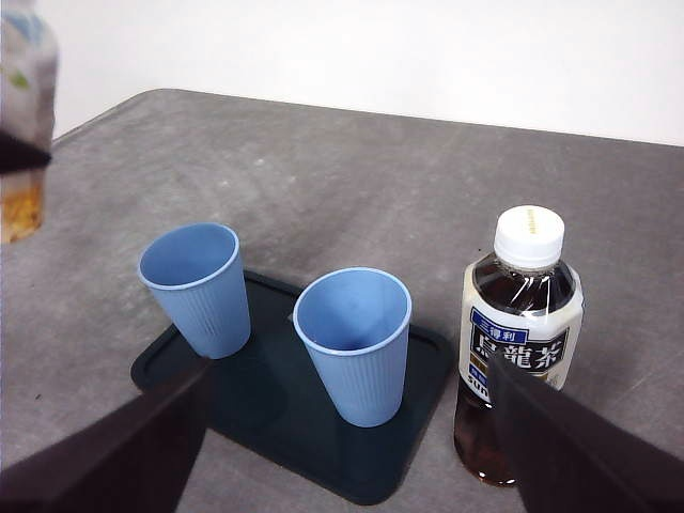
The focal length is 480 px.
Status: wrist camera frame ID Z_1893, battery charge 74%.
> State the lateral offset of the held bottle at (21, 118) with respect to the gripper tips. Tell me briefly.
Roughly 14.6cm left.
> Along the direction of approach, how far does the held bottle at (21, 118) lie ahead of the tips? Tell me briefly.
11.7cm or so.
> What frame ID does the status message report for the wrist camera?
The reported frame ID is Z_1893.
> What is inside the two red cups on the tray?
The cups are blue, not red.
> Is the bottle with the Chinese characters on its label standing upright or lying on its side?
The bottle is standing upright.
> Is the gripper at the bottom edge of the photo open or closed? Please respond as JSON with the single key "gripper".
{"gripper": "open"}
